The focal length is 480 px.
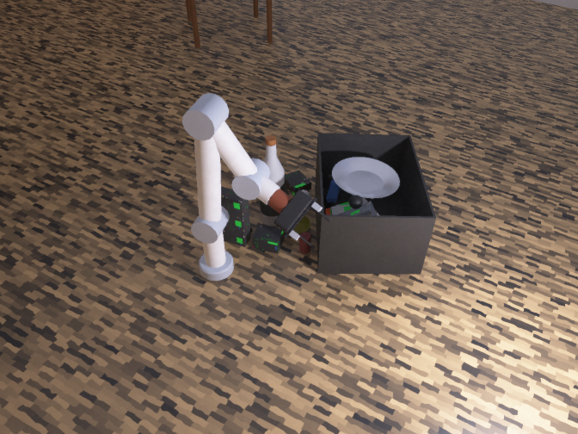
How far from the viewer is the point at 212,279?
1358 millimetres

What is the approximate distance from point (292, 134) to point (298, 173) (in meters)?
0.299

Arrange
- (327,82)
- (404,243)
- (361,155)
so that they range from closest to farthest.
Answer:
(404,243) → (361,155) → (327,82)

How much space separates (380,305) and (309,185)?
52.9 cm

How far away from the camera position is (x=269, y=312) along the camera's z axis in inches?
50.59

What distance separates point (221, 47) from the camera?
254.6cm

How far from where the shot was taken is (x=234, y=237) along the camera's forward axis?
1.453 meters

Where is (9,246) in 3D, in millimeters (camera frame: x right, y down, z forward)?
(-807, 86, 1464)

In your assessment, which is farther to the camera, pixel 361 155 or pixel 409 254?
pixel 361 155

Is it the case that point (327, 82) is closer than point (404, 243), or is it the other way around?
point (404, 243)

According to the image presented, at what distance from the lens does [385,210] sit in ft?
5.212

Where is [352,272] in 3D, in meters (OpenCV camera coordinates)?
(0.182, 0.160, 1.381)

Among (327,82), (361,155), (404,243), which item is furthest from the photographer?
(327,82)

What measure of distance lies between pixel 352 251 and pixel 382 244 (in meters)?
0.085

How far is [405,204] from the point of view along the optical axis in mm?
1560

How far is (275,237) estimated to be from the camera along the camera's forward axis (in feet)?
4.699

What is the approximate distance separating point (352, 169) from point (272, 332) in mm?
564

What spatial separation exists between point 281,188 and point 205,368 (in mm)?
559

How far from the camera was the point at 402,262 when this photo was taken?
134.9cm

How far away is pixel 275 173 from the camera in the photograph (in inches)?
55.39

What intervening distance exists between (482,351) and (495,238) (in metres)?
0.442

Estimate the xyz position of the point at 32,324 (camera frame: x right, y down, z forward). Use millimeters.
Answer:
(-640, 268, 1262)
